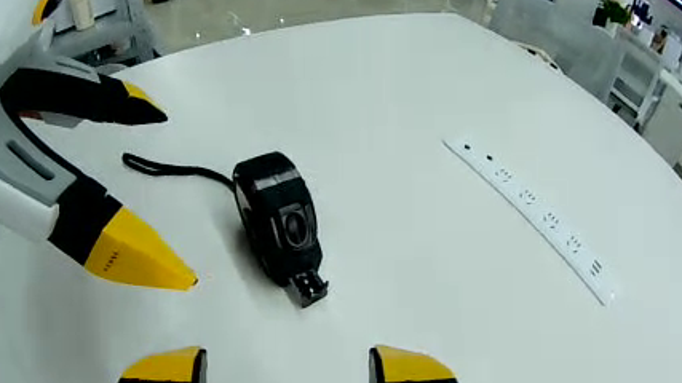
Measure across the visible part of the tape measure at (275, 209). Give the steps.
True size ≈ 11.9 cm
Edges: (258, 157), (307, 304)
Size in the image = √((307 - 258)² + (304 - 157)²) = 155 px
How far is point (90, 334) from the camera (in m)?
0.23
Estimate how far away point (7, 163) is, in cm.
9.2
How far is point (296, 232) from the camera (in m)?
0.24
